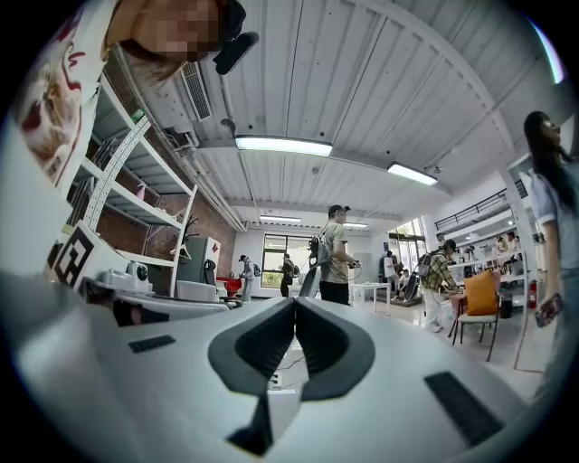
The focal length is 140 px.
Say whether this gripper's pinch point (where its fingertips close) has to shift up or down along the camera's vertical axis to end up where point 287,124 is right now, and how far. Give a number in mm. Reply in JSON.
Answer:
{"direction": "up", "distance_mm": 1520}

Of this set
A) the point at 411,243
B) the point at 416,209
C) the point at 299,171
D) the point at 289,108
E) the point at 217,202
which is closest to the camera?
the point at 289,108

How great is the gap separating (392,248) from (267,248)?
16.081 feet

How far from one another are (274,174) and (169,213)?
2.045m

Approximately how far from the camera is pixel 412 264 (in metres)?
4.439

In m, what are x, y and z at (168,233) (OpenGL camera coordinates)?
(-2.066, -0.048, -1.778)

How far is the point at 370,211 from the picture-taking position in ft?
12.605

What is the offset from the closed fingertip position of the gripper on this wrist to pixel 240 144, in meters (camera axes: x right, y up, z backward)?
(-0.682, 1.151, -1.388)

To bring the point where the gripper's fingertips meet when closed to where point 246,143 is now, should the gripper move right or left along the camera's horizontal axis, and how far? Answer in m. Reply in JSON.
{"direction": "left", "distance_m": 0.593}

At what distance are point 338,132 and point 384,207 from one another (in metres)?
2.922

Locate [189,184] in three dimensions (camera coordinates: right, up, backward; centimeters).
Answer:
(-204.7, 91.4, -220.5)

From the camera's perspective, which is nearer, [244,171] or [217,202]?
[244,171]

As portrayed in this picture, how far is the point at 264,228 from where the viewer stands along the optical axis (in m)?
5.237

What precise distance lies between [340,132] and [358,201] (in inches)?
86.13

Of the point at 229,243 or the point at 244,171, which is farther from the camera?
the point at 229,243

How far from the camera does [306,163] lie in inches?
91.37

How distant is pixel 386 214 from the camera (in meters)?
4.059

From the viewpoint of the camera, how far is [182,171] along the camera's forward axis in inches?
76.59

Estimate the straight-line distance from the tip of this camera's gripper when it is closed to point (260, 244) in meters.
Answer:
5.181

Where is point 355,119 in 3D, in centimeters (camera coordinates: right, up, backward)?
(82.0, 148.7, -143.9)

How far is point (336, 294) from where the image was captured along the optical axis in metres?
1.348

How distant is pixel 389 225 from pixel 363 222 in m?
1.098

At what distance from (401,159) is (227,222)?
494.9 cm

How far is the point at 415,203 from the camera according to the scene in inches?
124.13

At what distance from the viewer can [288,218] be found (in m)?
3.883

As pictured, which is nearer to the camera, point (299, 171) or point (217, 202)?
point (299, 171)

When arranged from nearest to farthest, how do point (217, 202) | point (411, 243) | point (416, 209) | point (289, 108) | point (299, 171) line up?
point (289, 108), point (299, 171), point (217, 202), point (416, 209), point (411, 243)
